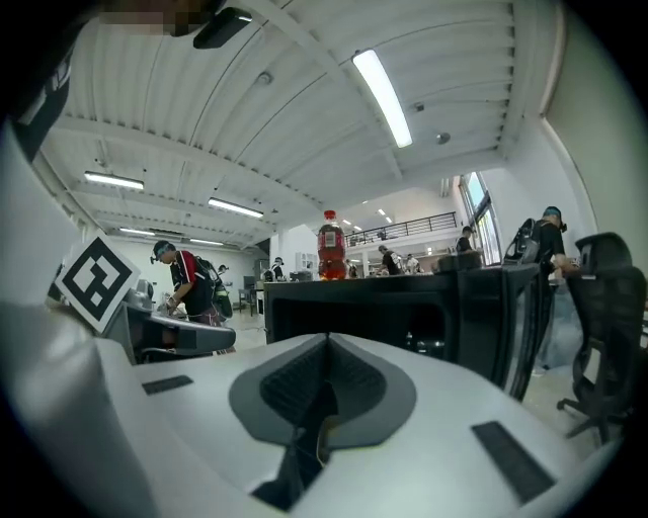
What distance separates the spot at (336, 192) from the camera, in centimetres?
~295.9 centimetres
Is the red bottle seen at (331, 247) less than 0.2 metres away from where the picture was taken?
nope
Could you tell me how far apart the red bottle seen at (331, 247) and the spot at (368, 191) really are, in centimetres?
~284.1 centimetres
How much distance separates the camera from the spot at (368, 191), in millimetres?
~2742 millimetres
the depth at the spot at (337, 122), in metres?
~1.431 metres
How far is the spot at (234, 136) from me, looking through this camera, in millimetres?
~1408 millimetres
